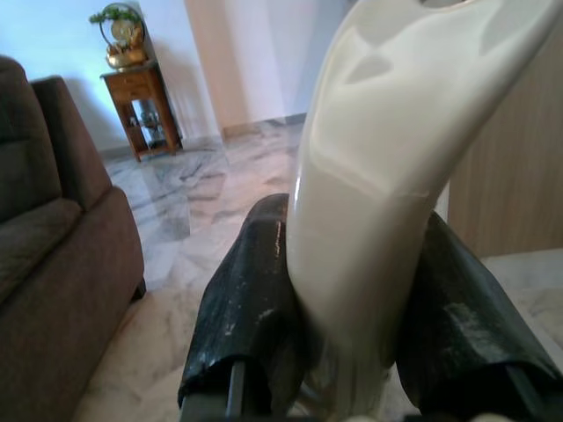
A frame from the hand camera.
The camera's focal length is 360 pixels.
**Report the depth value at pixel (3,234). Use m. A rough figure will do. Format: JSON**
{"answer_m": 0.87}

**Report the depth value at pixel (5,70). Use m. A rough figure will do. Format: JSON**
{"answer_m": 0.89}

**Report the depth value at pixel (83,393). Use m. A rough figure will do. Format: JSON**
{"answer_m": 0.96}

